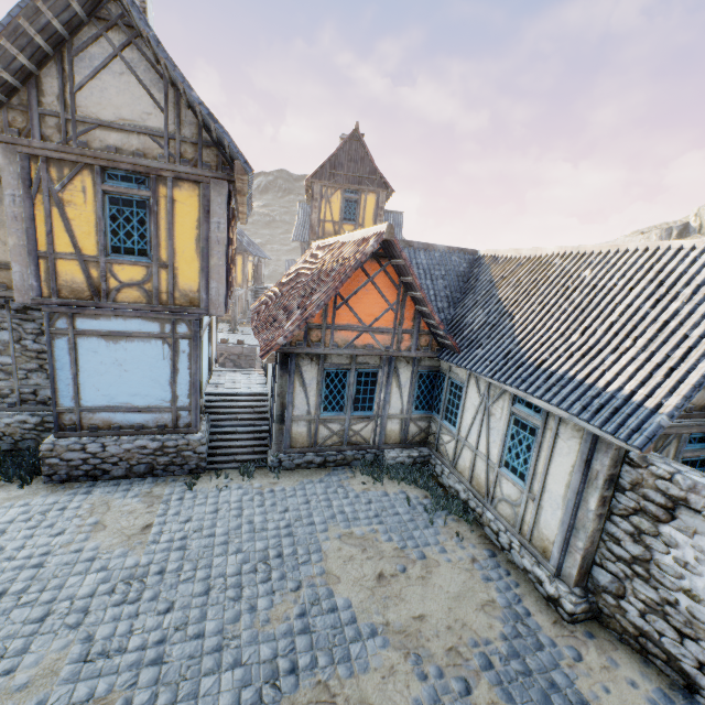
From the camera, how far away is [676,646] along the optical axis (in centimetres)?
509

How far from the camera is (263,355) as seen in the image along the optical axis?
7.48 m

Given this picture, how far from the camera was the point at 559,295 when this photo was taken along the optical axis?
7.72m

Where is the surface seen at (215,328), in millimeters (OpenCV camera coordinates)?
(-5228, -903, 13438)

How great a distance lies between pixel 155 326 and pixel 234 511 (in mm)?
4497

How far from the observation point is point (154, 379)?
8297 millimetres

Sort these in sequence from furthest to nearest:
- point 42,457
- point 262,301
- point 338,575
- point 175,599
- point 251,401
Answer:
point 262,301 > point 251,401 > point 42,457 > point 338,575 > point 175,599

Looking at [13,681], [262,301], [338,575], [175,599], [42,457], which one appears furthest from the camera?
[262,301]

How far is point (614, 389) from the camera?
5.42 m

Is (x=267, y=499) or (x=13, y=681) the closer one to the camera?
(x=13, y=681)

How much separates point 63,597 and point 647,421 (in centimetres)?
898

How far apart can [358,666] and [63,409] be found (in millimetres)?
7830

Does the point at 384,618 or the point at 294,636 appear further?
the point at 384,618

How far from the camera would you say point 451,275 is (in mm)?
11039

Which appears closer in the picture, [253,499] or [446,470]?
[253,499]

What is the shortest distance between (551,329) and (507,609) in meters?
5.24

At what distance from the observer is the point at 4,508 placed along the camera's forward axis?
7.09 m

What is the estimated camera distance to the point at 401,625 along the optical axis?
5.56 meters

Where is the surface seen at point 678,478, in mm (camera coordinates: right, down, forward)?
(4635, 1796, 5020)

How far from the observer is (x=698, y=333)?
5.13 m

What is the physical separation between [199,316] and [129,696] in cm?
652

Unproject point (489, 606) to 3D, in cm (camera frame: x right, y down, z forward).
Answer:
(235, 435, 604)

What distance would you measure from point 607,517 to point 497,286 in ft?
19.8
